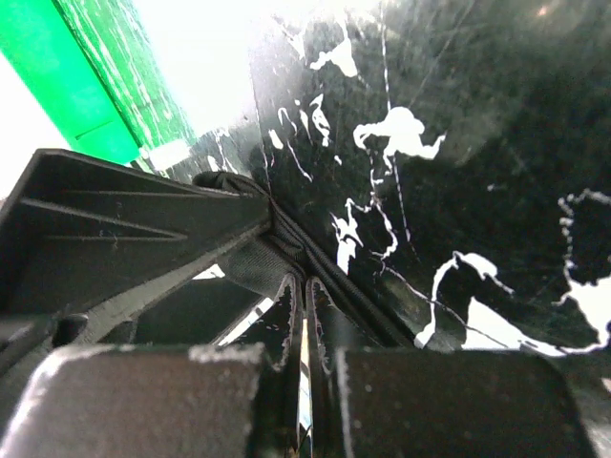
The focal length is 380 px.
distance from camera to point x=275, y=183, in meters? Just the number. 0.139
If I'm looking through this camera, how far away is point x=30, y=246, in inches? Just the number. 4.4
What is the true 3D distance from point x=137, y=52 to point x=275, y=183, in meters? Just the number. 0.125
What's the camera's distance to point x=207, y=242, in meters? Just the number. 0.125
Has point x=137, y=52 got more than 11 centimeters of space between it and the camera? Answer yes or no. yes
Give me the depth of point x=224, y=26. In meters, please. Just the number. 0.103
